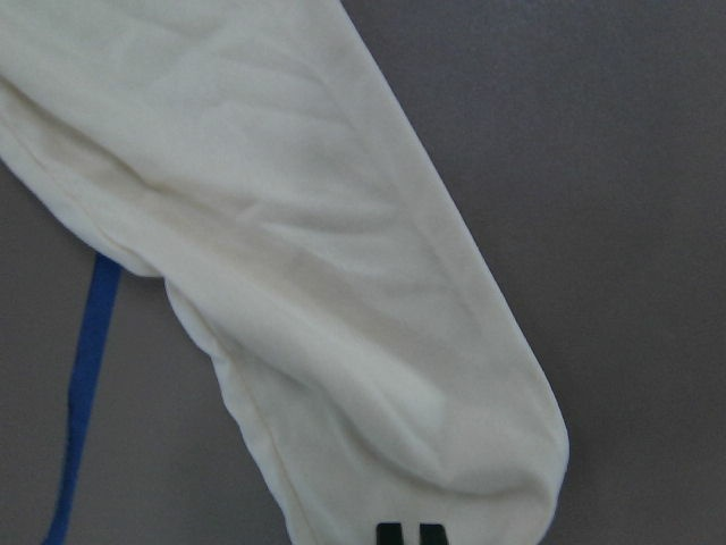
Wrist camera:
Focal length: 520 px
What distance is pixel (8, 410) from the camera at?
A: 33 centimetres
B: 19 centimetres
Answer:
B
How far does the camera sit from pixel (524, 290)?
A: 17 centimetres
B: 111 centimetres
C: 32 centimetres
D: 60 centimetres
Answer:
A
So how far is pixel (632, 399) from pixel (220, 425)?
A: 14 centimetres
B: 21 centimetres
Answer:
A
